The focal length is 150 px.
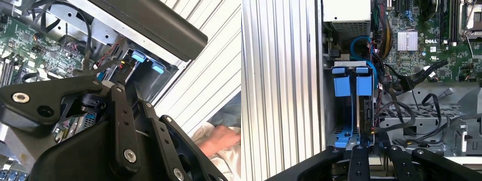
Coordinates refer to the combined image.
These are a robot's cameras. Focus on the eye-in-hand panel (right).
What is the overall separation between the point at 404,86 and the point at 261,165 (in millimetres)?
411

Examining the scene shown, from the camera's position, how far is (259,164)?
0.38 m

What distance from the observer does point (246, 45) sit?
360 mm

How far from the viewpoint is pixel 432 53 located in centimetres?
33.3

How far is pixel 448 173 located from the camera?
0.08m

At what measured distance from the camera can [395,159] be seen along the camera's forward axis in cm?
9.5

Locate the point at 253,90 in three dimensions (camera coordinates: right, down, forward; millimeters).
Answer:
(-271, -6, 368)

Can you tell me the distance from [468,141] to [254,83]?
1.583 feet

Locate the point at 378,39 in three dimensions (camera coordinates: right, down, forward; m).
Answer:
(0.037, -0.113, 0.320)

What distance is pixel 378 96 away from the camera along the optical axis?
0.29 metres

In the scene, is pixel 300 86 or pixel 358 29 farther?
pixel 300 86

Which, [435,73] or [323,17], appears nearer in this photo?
[323,17]

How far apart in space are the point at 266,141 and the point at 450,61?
48.8cm

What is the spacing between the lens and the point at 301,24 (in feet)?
1.17

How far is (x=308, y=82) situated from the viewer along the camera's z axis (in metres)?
0.37

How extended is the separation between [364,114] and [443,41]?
238 millimetres

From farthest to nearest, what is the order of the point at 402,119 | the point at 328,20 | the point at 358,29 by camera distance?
the point at 402,119 → the point at 358,29 → the point at 328,20
